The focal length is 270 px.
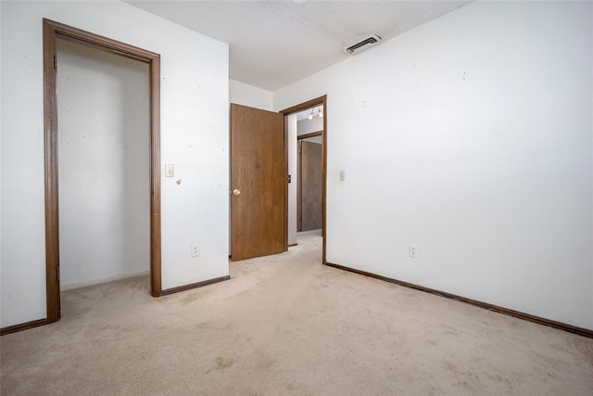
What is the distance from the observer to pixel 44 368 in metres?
1.41

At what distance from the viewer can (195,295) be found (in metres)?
2.40

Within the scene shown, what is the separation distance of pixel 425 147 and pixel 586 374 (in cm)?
178

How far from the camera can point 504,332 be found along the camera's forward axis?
1.79m

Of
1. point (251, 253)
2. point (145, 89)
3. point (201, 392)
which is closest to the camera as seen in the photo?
point (201, 392)

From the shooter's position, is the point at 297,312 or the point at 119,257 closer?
the point at 297,312

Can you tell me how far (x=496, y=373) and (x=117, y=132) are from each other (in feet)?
11.9

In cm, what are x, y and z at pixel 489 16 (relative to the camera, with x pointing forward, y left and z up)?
(210, -150, 141)

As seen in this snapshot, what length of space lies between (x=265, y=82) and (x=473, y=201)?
298cm

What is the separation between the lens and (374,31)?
102 inches

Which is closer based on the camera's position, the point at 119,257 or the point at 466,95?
the point at 466,95

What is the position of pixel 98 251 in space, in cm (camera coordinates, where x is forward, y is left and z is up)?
(274, 200, -54)

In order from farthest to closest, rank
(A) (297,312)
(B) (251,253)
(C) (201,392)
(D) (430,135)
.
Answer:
(B) (251,253)
(D) (430,135)
(A) (297,312)
(C) (201,392)

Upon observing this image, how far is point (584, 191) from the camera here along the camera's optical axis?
69.4 inches

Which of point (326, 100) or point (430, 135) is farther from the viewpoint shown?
point (326, 100)

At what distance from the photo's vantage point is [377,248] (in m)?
2.86

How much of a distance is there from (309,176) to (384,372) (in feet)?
16.6

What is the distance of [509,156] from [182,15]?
288 centimetres

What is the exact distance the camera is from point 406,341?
167 cm

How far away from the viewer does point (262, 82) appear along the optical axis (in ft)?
12.5

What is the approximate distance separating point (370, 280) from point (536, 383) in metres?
1.53

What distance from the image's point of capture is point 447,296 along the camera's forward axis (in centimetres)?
235

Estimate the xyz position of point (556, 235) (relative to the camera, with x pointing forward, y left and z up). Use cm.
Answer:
(186, -178, -25)
